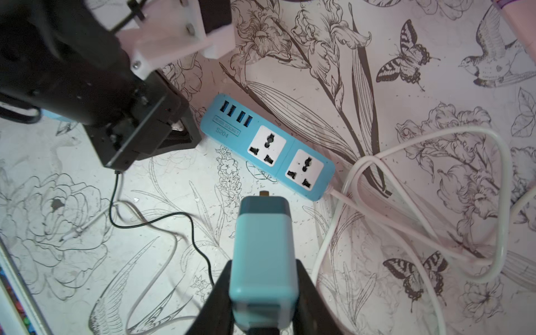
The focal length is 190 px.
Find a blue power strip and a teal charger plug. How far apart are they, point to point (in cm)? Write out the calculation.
Blue power strip: pixel (231, 123), depth ≈ 21.2 cm
Teal charger plug: pixel (263, 285), depth ≈ 6.7 cm
Offset in the image plane ≈ 9.0 cm
Depth offset = 21.2 - 6.7 = 14.5 cm
Distance = √(offset in the image plane² + depth offset²) = √(9.0² + 14.5²) = 17.1 cm
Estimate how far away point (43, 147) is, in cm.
23.4
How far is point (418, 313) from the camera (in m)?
0.236
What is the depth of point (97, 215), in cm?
22.7
